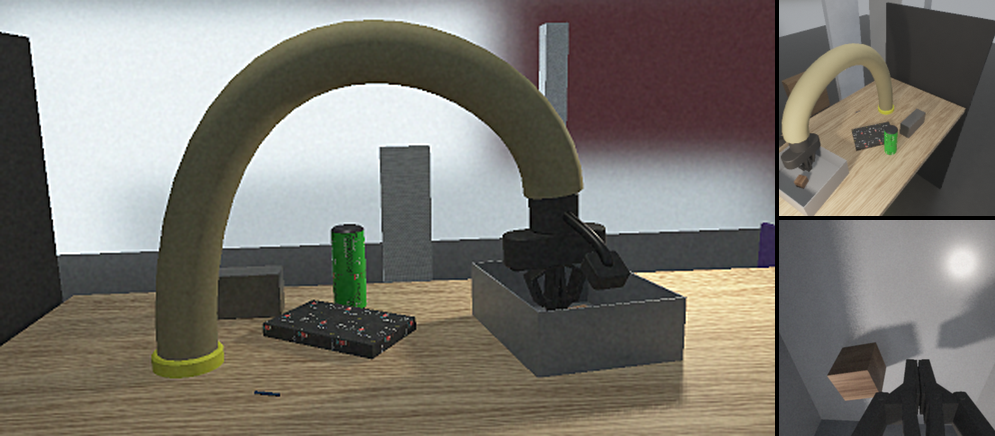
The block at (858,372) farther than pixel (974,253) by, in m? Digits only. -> 0.026
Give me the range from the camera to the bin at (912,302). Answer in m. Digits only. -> 0.119
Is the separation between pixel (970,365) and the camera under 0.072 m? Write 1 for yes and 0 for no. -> 0
